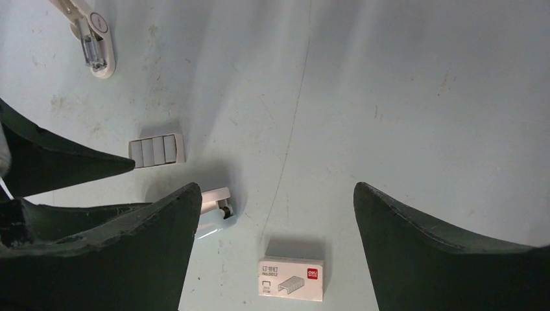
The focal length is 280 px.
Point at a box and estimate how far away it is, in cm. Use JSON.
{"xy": [289, 275], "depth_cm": 22.9}
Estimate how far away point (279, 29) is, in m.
0.255
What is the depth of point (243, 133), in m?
0.261
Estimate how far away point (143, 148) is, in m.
0.274
